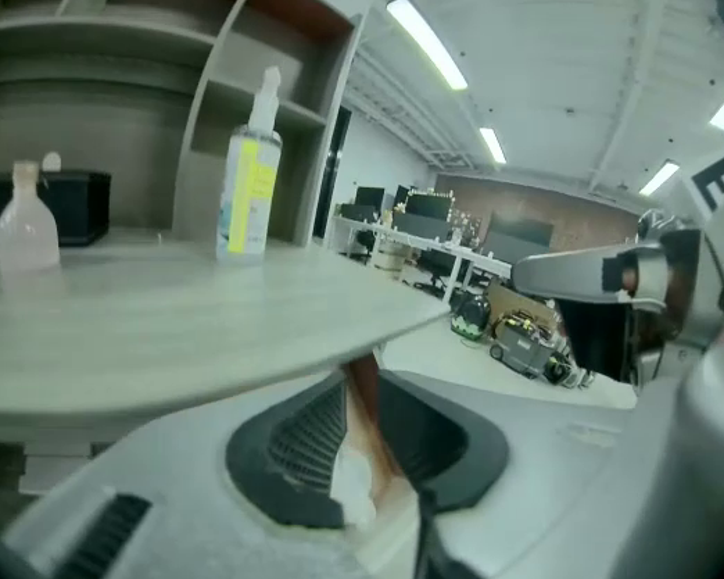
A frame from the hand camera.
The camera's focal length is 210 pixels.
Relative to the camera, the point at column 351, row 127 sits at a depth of 2990 millimeters.
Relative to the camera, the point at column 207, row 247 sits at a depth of 282 millimeters.
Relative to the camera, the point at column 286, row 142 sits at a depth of 425 millimeters.
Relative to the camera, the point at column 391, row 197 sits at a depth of 4136 millimeters.
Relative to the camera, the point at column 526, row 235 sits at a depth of 1647 millimeters.
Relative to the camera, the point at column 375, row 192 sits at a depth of 2946 millimeters.
